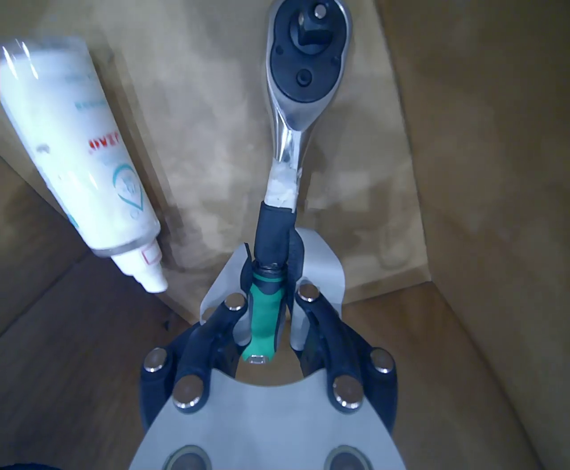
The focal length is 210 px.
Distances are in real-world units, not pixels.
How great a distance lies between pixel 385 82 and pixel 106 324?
226 mm

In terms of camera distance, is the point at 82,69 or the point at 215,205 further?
the point at 215,205

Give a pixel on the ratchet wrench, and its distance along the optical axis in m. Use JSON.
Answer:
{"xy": [307, 58], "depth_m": 0.079}

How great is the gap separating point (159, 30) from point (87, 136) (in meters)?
0.058

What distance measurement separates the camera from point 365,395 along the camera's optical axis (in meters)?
0.060

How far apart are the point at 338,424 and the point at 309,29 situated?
124 millimetres

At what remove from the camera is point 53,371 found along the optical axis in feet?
0.373

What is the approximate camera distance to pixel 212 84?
10.2 cm

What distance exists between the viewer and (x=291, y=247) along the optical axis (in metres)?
0.112

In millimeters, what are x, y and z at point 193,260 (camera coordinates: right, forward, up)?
(-64, 162, -19)

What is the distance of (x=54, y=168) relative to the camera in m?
0.089

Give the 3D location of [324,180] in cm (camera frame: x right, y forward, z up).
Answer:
(2.6, 12.4, 3.2)

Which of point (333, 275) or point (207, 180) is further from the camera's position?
point (207, 180)

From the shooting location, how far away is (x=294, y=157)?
100 mm

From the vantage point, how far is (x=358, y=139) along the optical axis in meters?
0.112

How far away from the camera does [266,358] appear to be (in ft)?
0.387

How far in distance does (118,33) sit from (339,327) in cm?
15.9
